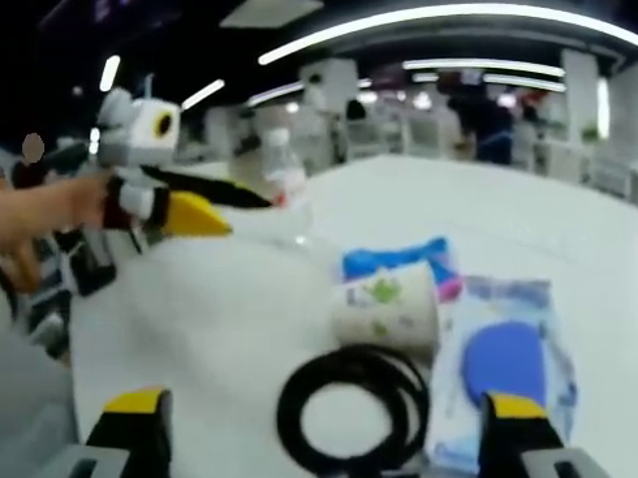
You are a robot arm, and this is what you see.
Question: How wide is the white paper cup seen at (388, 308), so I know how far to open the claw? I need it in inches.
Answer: Close to 3.1 inches.

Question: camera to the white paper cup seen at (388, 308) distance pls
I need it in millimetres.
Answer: Maybe 199 millimetres.

